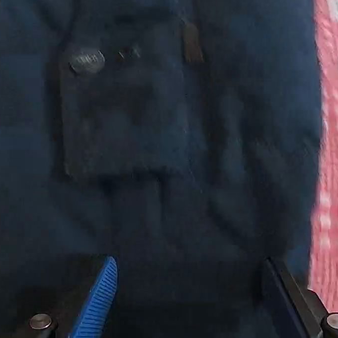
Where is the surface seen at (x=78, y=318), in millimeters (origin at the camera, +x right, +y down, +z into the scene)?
(-26, 42, 77)

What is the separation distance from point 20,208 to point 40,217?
12 mm

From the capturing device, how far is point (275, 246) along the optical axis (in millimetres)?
128

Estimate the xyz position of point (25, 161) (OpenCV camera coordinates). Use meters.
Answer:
(-0.073, -0.004, 0.145)

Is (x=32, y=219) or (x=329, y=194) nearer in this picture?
(x=32, y=219)

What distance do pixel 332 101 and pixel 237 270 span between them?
6.35 inches

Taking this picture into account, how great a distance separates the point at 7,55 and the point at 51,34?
0.032 meters

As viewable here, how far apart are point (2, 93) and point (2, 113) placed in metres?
0.015

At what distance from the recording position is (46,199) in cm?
13.8

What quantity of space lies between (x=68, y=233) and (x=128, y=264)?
3.1cm

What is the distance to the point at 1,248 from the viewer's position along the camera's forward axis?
0.126 meters

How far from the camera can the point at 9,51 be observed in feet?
0.566

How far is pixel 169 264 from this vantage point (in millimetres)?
128

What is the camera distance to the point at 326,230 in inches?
7.05

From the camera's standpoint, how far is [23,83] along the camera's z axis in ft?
0.532

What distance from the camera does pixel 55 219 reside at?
0.439 ft

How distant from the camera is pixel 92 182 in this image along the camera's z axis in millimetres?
141

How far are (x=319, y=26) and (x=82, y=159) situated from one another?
24.2 centimetres

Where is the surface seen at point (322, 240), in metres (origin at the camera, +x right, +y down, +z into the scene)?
(0.098, 0.046, 0.177)
